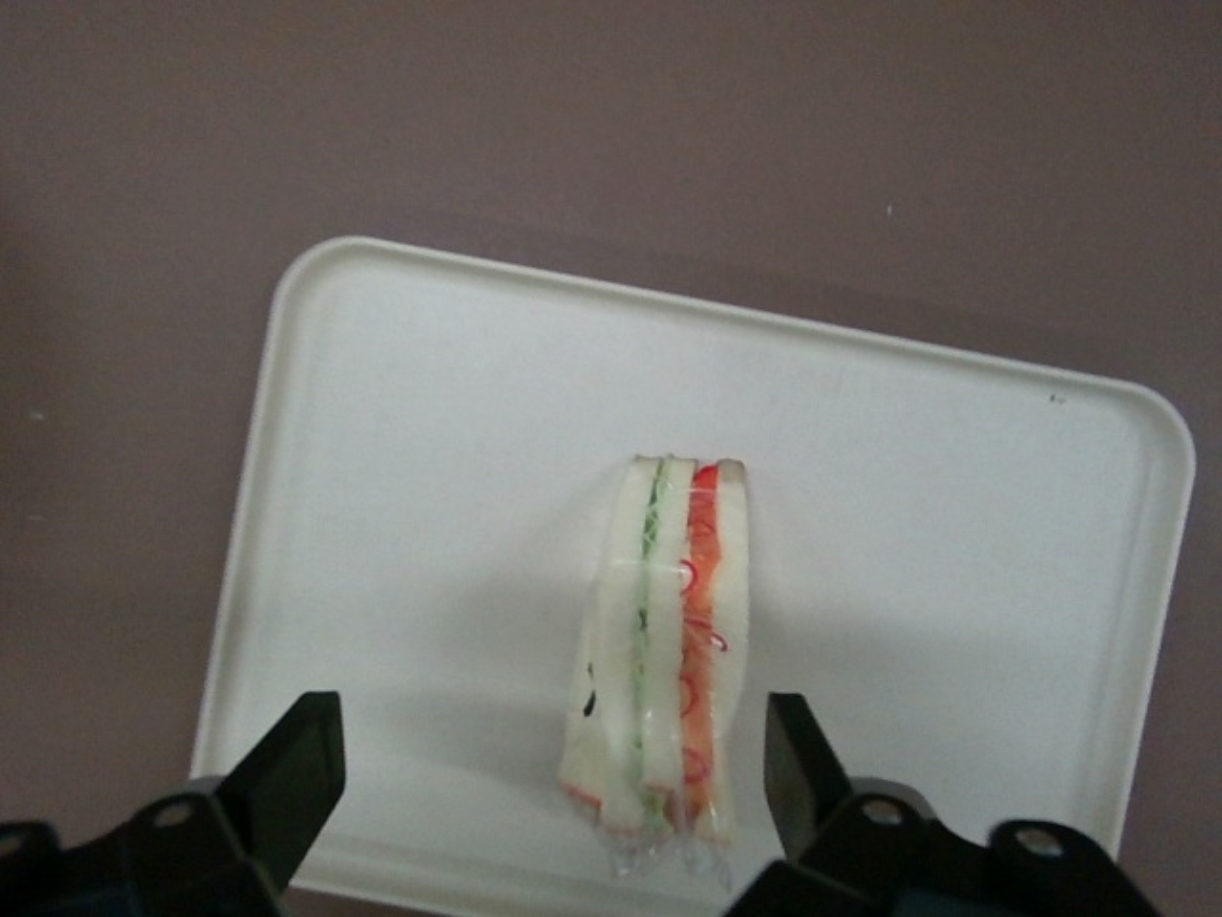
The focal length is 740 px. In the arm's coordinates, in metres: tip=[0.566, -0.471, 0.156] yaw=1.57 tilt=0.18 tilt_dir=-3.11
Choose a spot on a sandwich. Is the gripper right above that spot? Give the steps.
Sandwich: pixel (659, 650)
Going straight down, the gripper lands at: (584, 612)
Offset right in the image ≈ 0.026 m
Offset up in the image ≈ -0.008 m
Image right, in the arm's axes = (cos(yaw), sin(yaw)) = (cos(1.57), sin(1.57)) = (0.001, 1.000)
Image up, in the arm's axes = (-sin(yaw), cos(yaw)) = (-1.000, 0.001)
Move = offset right * image right + offset up * image up = 0.026 * (0.001, 1.000) + (-0.008) * (-1.000, 0.001) = (0.008, 0.026) m
Target = tip + move = (0.566, -0.471) + (0.008, 0.026) = (0.574, -0.445) m
Distance to move = sqrt(0.008^2 + 0.026^2) = 0.027 m
Lined up (within 0.02 m)? 0.027 >= 0.02, so no
